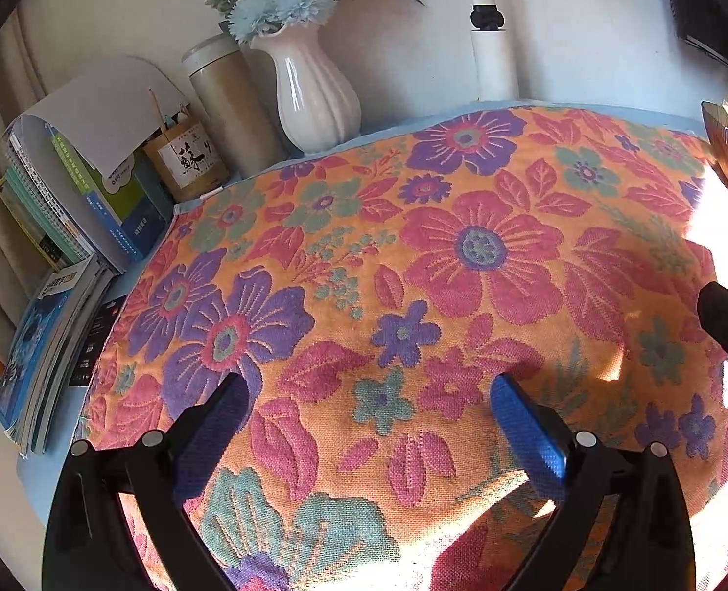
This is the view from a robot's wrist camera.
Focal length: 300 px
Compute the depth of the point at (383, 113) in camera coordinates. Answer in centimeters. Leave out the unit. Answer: 36.9
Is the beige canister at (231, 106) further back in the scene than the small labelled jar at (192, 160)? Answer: no
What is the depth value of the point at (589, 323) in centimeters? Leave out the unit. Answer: 11.5
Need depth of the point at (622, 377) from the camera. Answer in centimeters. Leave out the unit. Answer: 9.3
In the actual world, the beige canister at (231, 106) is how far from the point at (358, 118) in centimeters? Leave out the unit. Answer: 15.2
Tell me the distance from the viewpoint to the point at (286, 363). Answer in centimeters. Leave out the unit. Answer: 15.2
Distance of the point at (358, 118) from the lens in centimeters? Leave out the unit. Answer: 31.3
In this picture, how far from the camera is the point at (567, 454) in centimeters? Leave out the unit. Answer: 5.7
